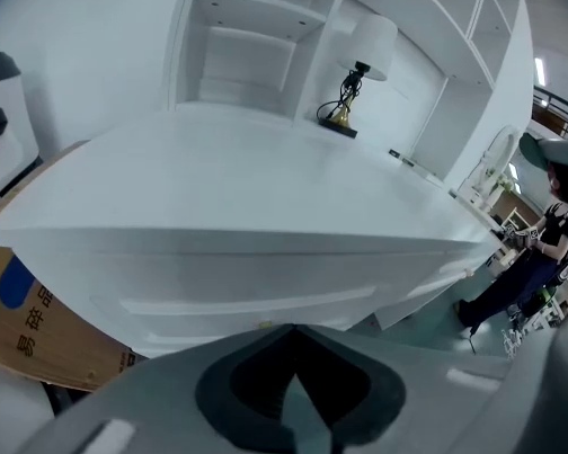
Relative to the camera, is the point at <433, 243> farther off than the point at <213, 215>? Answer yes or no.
Yes
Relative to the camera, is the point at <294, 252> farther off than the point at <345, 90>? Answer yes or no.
No
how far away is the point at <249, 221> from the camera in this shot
Roughly 0.073m
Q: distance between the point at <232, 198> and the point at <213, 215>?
Roughly 0.017m
